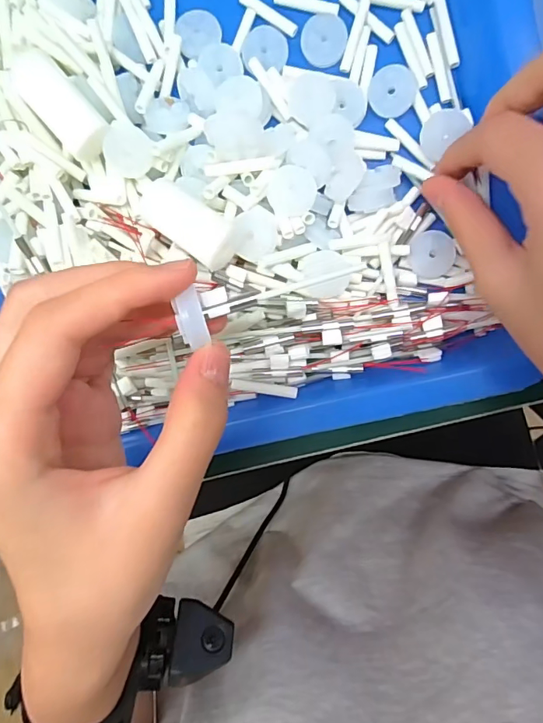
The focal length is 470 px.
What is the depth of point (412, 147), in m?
0.212
